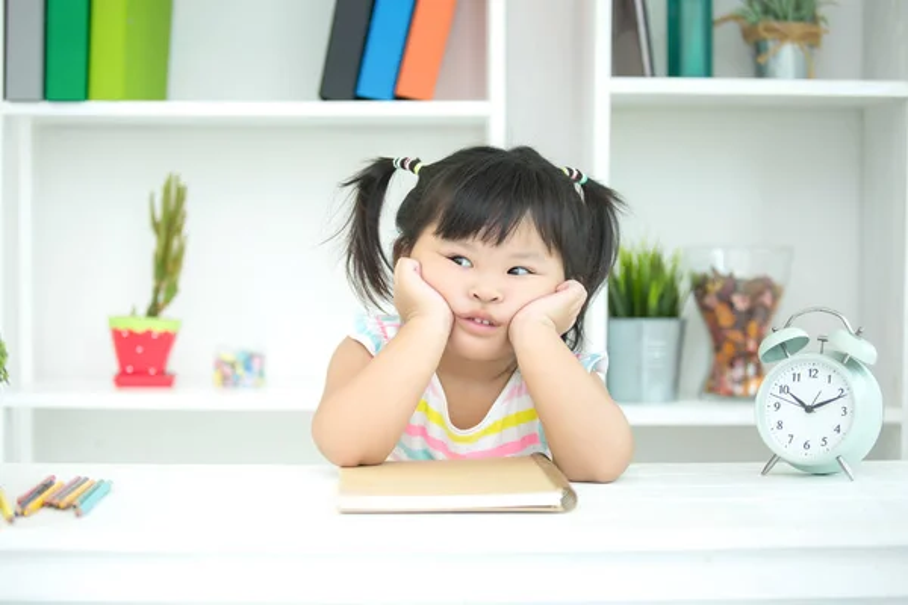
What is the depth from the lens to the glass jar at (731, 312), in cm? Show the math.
Opposite edges: (739, 246), (739, 398)
Real size parallel to the image plane ≈ 28.1 cm
Apparent size = 398 − 246 = 152 px
Focal length ≈ 1090 px
Distance = focal length × real size / apparent size = 1090 × 28.1 / 152 = 201.5 cm
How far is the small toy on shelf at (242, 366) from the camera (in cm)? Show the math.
Opposite edges: (213, 368), (265, 368)
Real size parallel to the image plane ≈ 9.9 cm
Apparent size = 265 − 213 = 52 px
Distance = focal length × real size / apparent size = 1090 × 9.9 / 52 = 207.5 cm
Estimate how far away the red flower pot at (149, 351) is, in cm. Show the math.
Opposite edges: (144, 316), (144, 387)
Real size parallel to the image plane ≈ 13.5 cm
Apparent size = 387 − 316 = 71 px
Distance = focal length × real size / apparent size = 1090 × 13.5 / 71 = 207.3 cm
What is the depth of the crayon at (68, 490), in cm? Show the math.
Opposite edges: (54, 508), (85, 477)
Real size parallel to the image plane ≈ 3.5 cm
Apparent size = √((85 − 54)² + (508 − 477)²) = 44 px
Distance = focal length × real size / apparent size = 1090 × 3.5 / 44 = 86.7 cm
